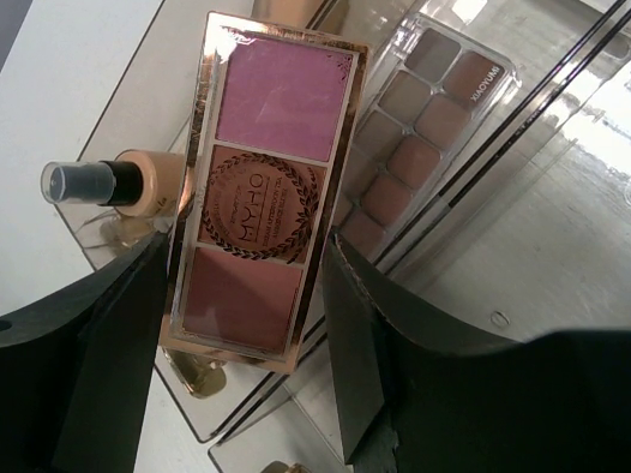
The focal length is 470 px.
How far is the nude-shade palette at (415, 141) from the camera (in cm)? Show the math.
Actual size ≈ 4.7 cm
Edge pixels: (371, 106), (449, 167)
Size in pixels = √((449 − 371)² + (167 − 106)²) = 99 px
Depth = focal length × actual size ÷ size in pixels = 470 × 4.7 ÷ 99 = 22.3 cm
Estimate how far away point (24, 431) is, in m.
0.06
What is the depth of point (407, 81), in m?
0.21
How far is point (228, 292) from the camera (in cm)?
13.9
